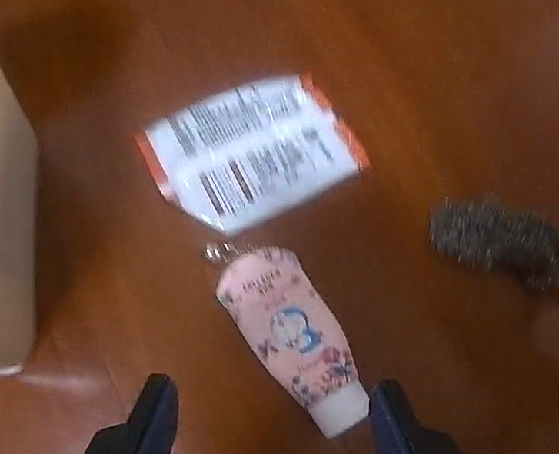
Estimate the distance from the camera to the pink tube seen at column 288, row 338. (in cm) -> 28.1 centimetres
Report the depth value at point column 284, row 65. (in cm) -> 39.0 centimetres
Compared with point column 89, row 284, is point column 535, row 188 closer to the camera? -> No
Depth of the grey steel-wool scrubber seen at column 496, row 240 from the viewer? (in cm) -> 34.2 centimetres
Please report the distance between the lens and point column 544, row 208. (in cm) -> 37.6 centimetres
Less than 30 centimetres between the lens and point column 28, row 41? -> No
